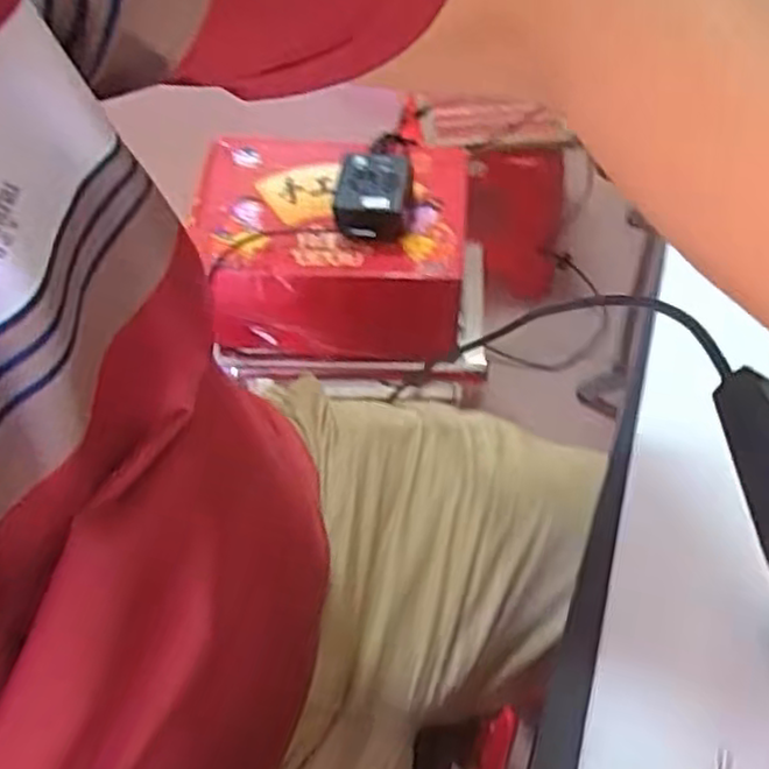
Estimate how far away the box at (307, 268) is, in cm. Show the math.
Edge pixels: (188, 228), (467, 228)
Real size ≈ 31.4 cm
Size in the image = 467 − 188 = 279 px
Focal length ≈ 830 px
Depth = focal length × real size ÷ size in the image = 830 × 31.4 ÷ 279 = 93.4 cm
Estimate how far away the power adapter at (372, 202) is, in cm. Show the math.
Edge pixels: (372, 152), (372, 241)
Real size ≈ 9.2 cm
Size in the image = 241 − 152 = 89 px
Depth = focal length × real size ÷ size in the image = 830 × 9.2 ÷ 89 = 85.8 cm
